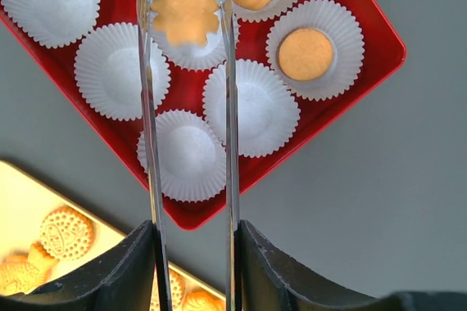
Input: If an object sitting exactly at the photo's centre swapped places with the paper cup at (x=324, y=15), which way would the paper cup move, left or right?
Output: Left
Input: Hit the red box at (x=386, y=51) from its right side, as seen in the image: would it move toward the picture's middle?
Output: Yes
